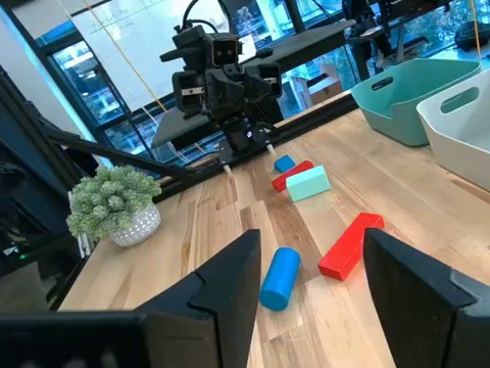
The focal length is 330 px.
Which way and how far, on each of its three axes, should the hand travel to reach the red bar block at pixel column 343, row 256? 49 mm to the right, 133 mm down, 201 mm forward.
